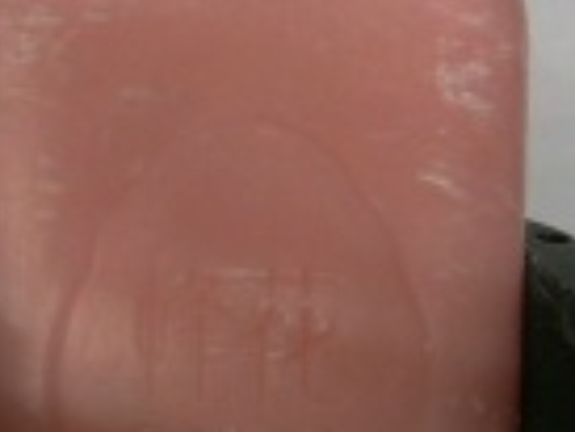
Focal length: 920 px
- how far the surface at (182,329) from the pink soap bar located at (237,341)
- 0.4 centimetres
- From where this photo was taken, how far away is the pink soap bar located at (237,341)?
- 7.1 centimetres
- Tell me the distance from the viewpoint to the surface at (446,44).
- 7.4 centimetres
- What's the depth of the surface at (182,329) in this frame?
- 7.0 centimetres
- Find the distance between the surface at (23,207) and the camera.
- 6.8 centimetres
